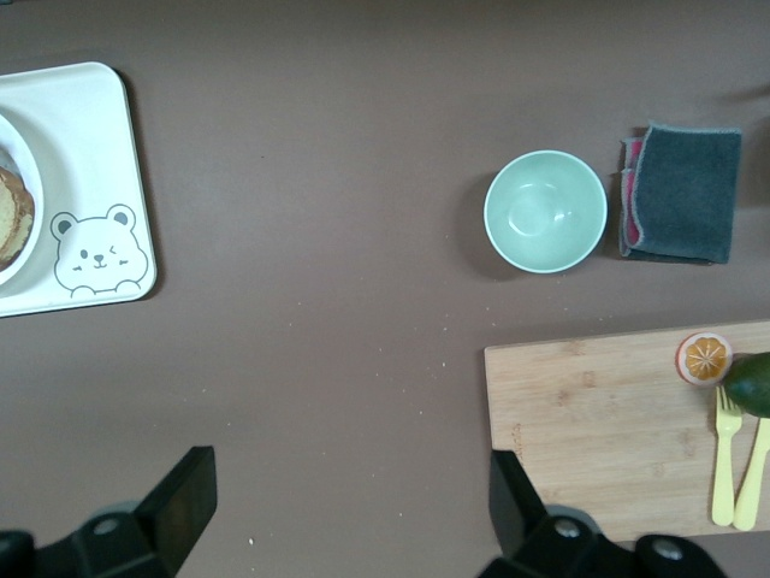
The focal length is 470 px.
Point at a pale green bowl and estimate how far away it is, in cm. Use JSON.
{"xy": [546, 201], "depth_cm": 49.5}
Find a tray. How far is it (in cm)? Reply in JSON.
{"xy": [92, 258], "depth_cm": 54.2}
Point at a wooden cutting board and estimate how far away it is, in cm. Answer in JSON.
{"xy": [610, 434], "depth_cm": 51.7}
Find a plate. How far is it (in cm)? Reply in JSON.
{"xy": [12, 143], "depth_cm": 51.5}
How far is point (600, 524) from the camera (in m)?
0.53
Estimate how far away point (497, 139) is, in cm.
50.8
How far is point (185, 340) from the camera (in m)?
0.55
